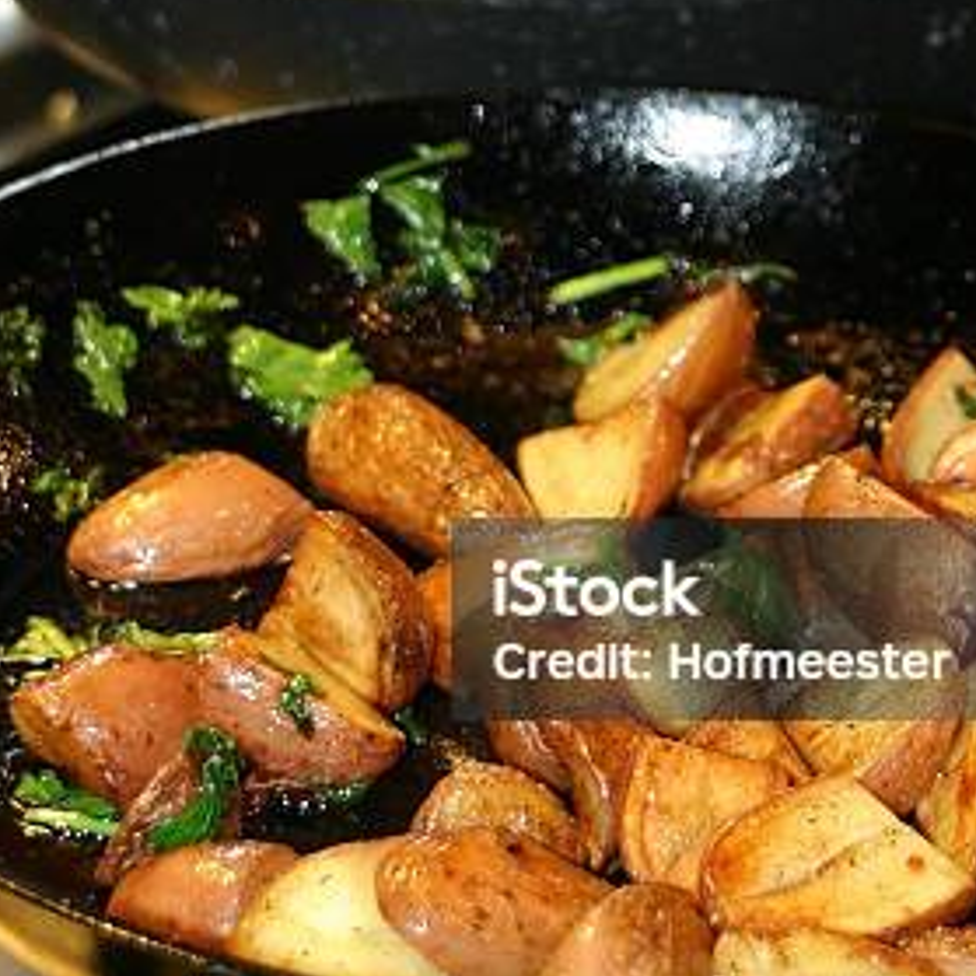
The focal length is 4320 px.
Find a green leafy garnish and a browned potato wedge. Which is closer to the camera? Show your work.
Green leafy garnish: pixel (292, 372), depth ≈ 88.3 cm
Browned potato wedge: pixel (830, 865), depth ≈ 72.8 cm
Compare the depths: 72.8 < 88.3
Closer to the camera: browned potato wedge
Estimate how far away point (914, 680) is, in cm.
77.5
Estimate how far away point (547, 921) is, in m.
0.703
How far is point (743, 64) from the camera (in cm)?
92.7
